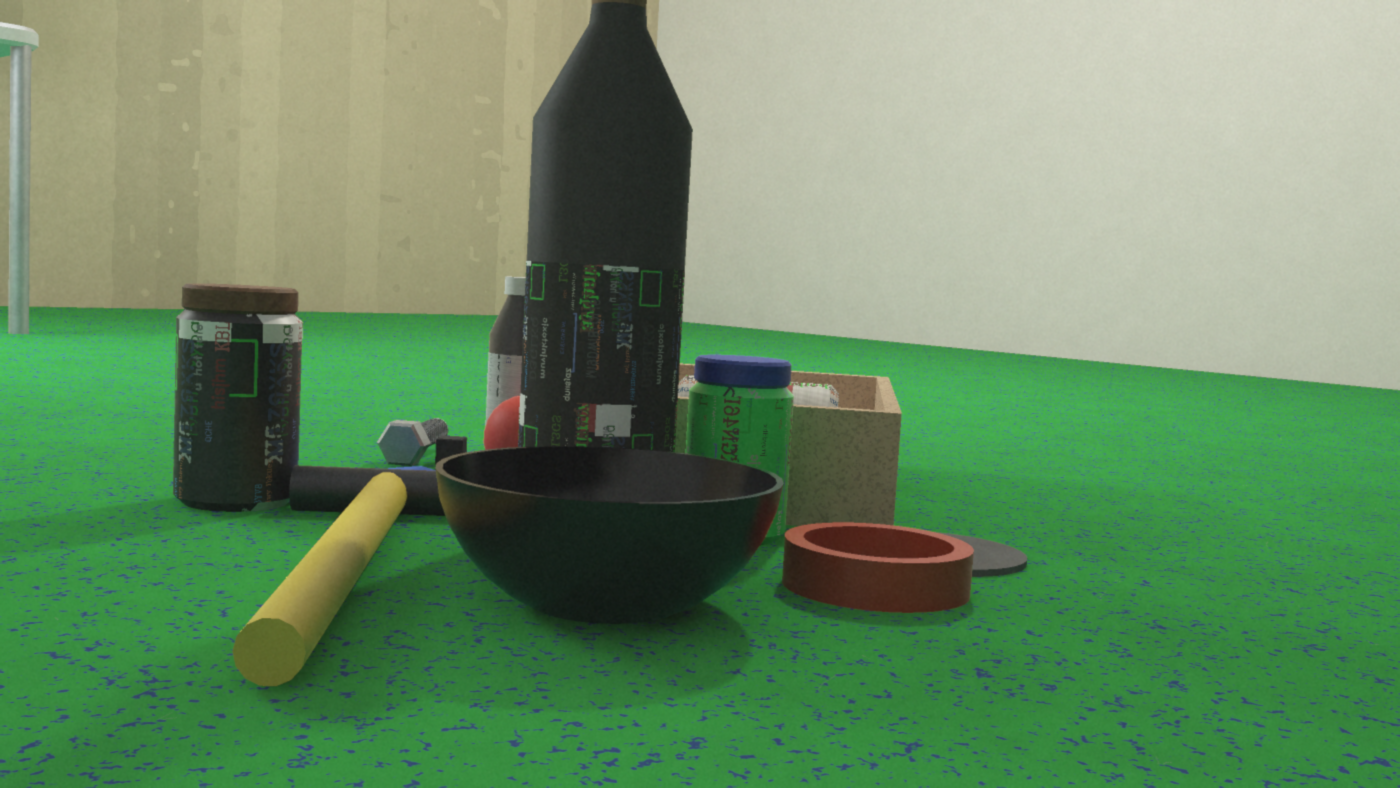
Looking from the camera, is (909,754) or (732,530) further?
(732,530)

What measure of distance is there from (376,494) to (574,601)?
0.201 meters

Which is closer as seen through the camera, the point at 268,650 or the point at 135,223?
the point at 268,650

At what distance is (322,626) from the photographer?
0.489m

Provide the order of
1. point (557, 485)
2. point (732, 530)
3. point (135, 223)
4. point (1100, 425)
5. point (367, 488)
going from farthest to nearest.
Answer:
point (135, 223) > point (1100, 425) > point (367, 488) > point (557, 485) > point (732, 530)

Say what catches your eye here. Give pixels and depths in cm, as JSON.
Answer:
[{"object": "block", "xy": [449, 446], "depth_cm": 96.3}, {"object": "bowl", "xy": [606, 538], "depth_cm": 51.9}]

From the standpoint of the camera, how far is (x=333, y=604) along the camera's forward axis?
515 mm

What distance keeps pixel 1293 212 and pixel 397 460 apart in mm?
2324

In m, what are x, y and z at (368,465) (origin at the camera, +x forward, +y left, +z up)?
(0.946, 0.242, -0.052)

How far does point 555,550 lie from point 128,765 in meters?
0.185

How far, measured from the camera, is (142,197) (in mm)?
2878

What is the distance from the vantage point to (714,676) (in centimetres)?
49.9

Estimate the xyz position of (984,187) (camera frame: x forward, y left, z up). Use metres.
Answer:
(3.206, -0.704, 0.511)

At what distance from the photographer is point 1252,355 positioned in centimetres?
277.4

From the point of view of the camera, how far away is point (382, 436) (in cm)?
95.3

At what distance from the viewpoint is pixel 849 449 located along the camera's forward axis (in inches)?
31.63

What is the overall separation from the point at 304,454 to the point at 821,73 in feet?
9.163

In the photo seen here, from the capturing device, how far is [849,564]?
61.4 cm
